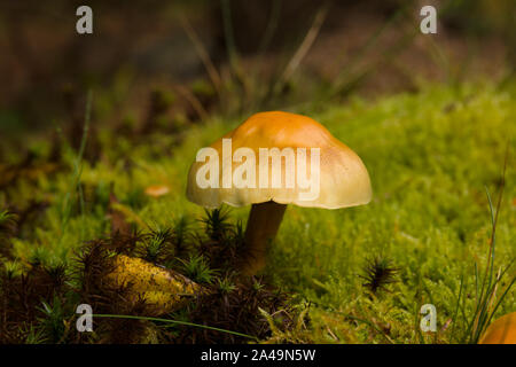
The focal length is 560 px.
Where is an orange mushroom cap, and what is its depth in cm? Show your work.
Position in the image: (281, 137)
Edges: (194, 164), (366, 169)
Size in pixels = √((366 - 194)² + (169 - 164)²) = 172 px
Actual size ≈ 4.5 cm
Distance = focal length · actual size / size in pixels = 560 · 4.5 / 172 = 14.7 cm
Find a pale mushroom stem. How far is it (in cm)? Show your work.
Position in the image: (260, 234)
Edges: (247, 274), (271, 201)
Size in pixels = √((271 - 247)² + (274 - 201)²) = 77 px
Actual size ≈ 2.3 cm
Distance = focal length · actual size / size in pixels = 560 · 2.3 / 77 = 16.7 cm
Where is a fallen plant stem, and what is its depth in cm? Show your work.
Position in the image: (174, 322)
Edges: (92, 314), (257, 338)
Size in pixels = √((257 - 92)² + (338 - 314)²) = 167 px
Actual size ≈ 3.9 cm
Distance = focal length · actual size / size in pixels = 560 · 3.9 / 167 = 13.1 cm
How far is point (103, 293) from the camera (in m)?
0.14
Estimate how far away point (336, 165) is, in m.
0.15
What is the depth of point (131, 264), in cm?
14.3
